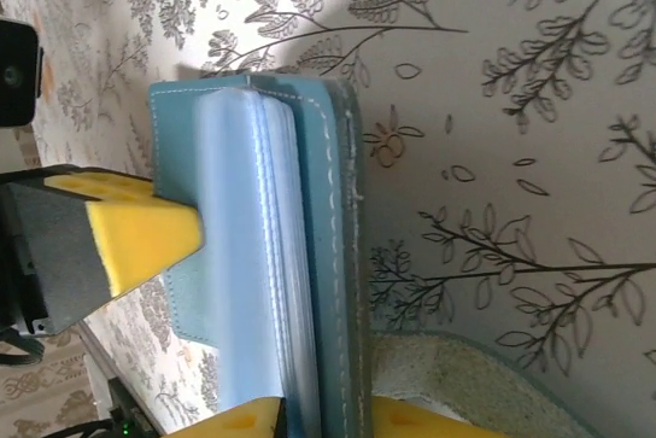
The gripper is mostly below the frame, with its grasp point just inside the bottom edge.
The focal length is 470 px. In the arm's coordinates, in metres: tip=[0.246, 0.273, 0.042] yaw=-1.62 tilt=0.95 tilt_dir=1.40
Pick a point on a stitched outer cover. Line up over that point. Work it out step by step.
Stitched outer cover: at (322, 105)
Going straight down, the gripper lands at: (394, 381)
Gap right in the picture ≈ -0.003 m
Gap up in the picture ≈ 0.059 m
Picture right, in the arm's axes = (cos(yaw), sin(yaw)) = (cos(-1.62), sin(-1.62)) = (-0.049, -0.999)
Picture up, in the arm's axes = (-sin(yaw), cos(yaw)) = (0.999, -0.049)
Move = gap right × picture right + gap up × picture up = -0.003 × (-0.049, -0.999) + 0.059 × (0.999, -0.049) = (0.059, 0.000) m
New position = tip + move = (0.246, 0.273) + (0.059, 0.000) = (0.305, 0.273) m
Length of the move = √(0.059² + 0.000²) = 0.059 m
Lined up before moving (within 0.02 m)? 0.059 ≥ 0.02, so no
